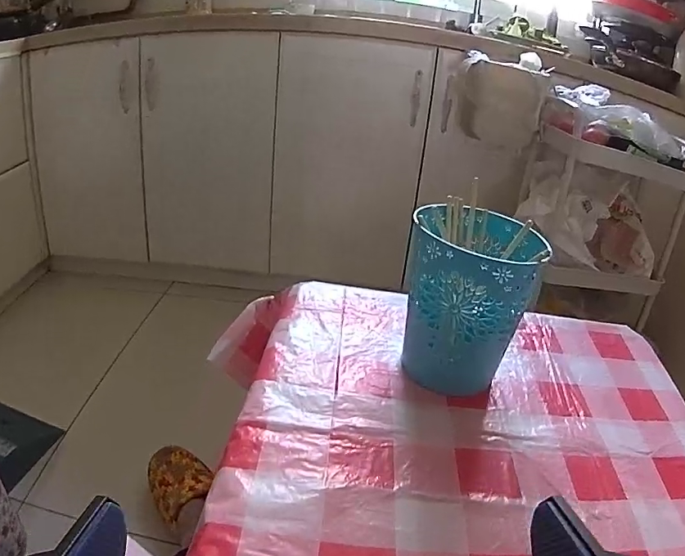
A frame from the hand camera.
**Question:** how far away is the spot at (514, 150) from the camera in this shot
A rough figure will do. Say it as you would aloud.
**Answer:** One thousand one hundred eighty-one millimetres

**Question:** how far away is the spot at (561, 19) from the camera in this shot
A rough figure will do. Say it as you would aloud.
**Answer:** One thousand five hundred twenty-one millimetres

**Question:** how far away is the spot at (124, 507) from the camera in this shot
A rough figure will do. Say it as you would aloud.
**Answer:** Seven hundred seventy-two millimetres

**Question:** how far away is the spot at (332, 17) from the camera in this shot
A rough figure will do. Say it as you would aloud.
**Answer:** One thousand eighty-six millimetres

